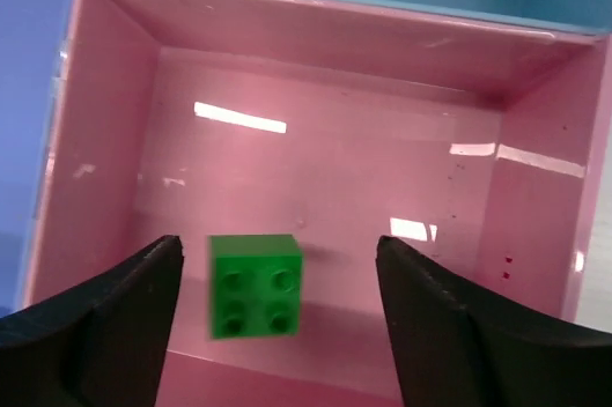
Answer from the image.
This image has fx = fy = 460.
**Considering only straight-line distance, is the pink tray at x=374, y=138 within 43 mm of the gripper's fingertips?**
No.

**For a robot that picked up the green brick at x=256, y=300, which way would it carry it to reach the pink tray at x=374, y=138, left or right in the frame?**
Right.

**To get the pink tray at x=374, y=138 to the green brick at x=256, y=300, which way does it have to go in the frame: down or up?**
Down.

